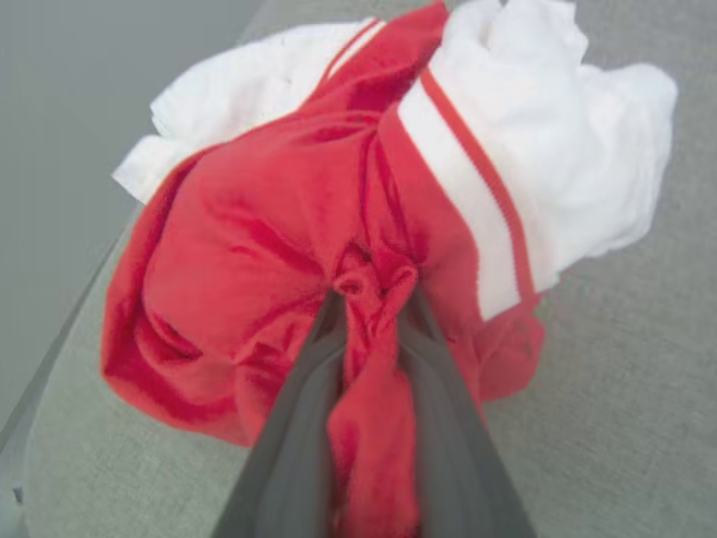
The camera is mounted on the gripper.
<question>Say the depth of the point at (571, 291).
[A] 5.3 centimetres
[B] 3.2 centimetres
[C] 8.7 centimetres
[D] 14.5 centimetres</question>
<answer>[D]</answer>
<question>What is the distance between the camera and the point at (714, 44)?
[A] 4.6 centimetres
[B] 8.4 centimetres
[C] 15.4 centimetres
[D] 2.5 centimetres</question>
<answer>[C]</answer>
<question>How far does the point at (680, 446) lie from the point of view of this shot?
[A] 45.2 centimetres
[B] 23.7 centimetres
[C] 12.4 centimetres</question>
<answer>[C]</answer>
<question>Which one is less deep in the scene, the point at (46, 40) or the point at (189, 471)?
[A] the point at (46, 40)
[B] the point at (189, 471)</question>
<answer>[B]</answer>
